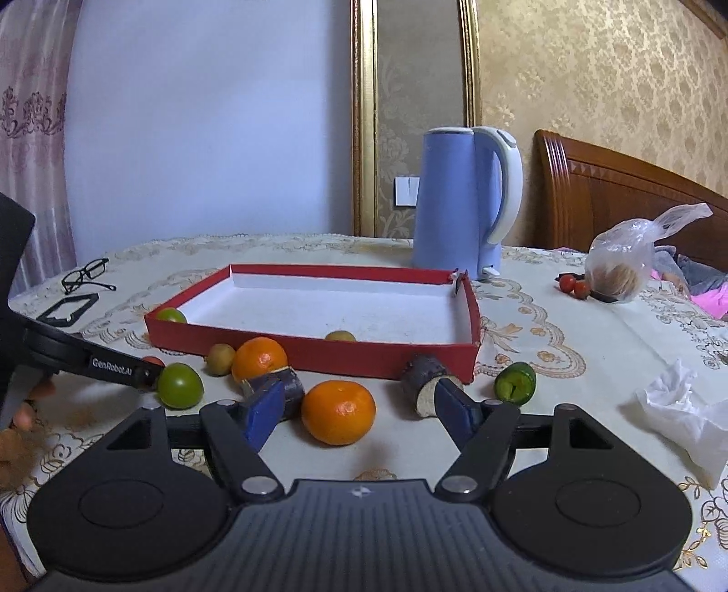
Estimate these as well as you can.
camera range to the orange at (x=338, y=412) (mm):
187
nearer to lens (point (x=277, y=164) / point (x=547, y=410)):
point (x=547, y=410)
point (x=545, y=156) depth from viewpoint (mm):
942
